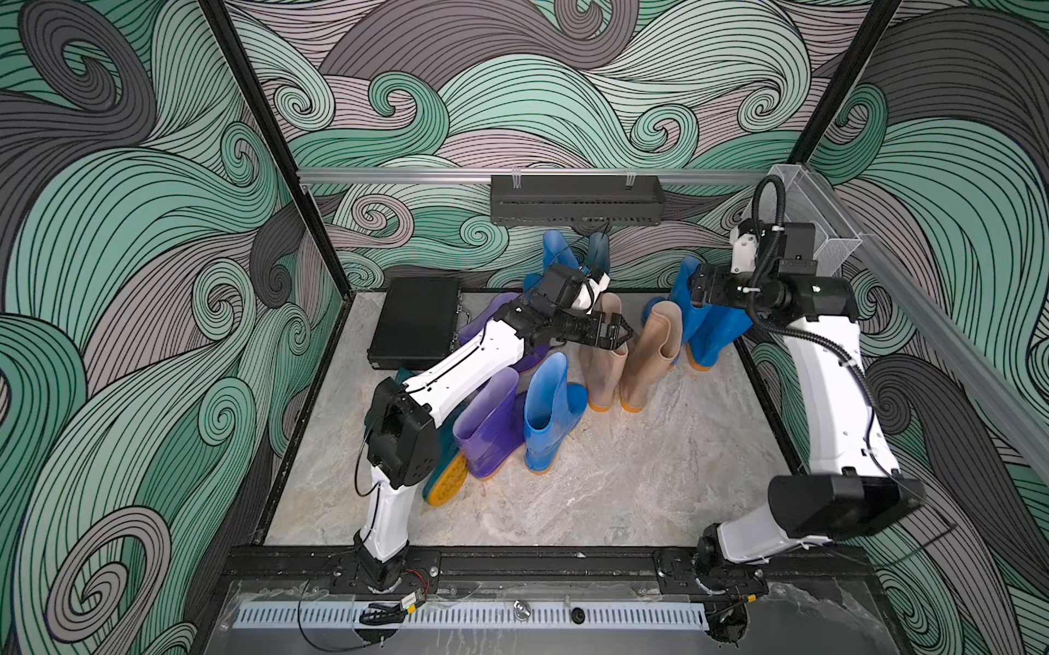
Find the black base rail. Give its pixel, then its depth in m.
(248, 570), 0.759 m
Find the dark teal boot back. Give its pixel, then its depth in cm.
(598, 258), 103.6 cm
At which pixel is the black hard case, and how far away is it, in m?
(419, 317), 1.098 m
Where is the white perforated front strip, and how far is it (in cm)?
(592, 615), 71.0 cm
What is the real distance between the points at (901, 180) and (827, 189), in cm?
15.1
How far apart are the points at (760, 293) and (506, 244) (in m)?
0.748
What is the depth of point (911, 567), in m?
0.686
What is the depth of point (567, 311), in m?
0.700
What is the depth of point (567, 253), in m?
0.953
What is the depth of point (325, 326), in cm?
116.1
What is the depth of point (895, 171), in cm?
71.0
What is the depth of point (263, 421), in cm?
88.5
